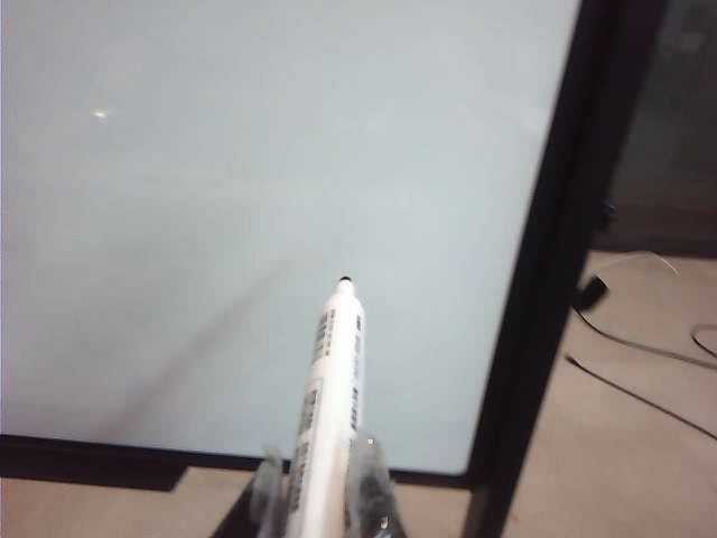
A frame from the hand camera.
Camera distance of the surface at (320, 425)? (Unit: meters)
approximately 0.114 m
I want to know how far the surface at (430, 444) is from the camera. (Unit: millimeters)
approximately 374 mm
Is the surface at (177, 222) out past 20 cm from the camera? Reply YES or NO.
YES
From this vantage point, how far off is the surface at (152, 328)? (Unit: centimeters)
approximately 34.3 cm
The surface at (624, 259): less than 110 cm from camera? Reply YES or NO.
NO
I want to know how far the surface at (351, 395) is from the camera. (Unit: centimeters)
approximately 12.6 cm
